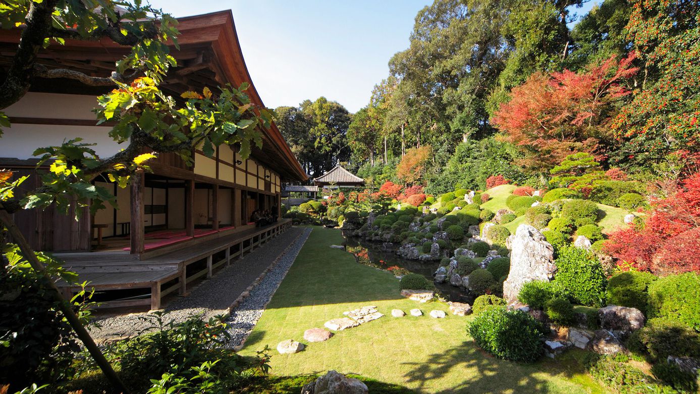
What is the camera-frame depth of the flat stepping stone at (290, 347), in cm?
364.3
